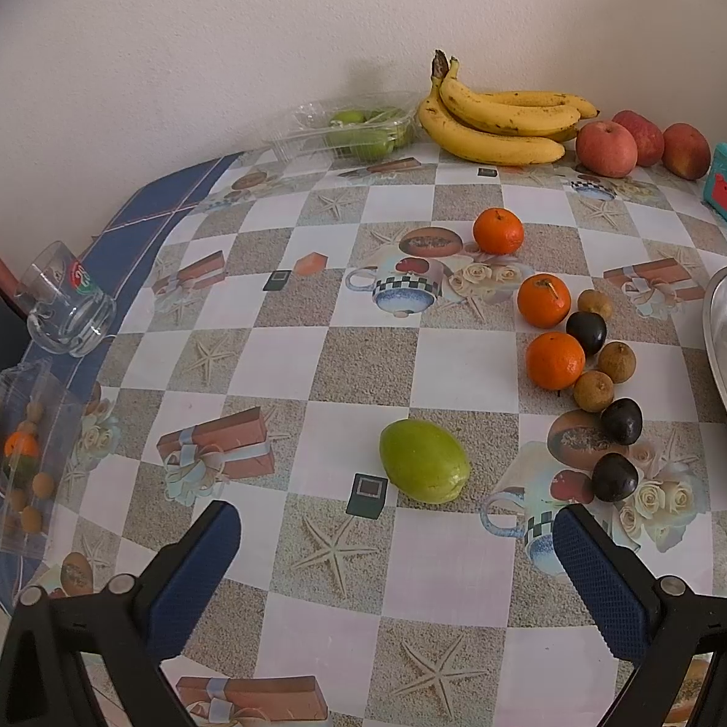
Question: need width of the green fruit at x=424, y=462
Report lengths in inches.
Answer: It measures about 2.0 in.

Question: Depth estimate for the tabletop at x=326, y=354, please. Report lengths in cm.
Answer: Roughly 25.5 cm from the viewpoint.

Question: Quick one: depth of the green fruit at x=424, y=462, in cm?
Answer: Depth: 17.6 cm.

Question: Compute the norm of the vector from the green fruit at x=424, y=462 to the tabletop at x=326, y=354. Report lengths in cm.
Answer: That's roughly 11.6 cm.

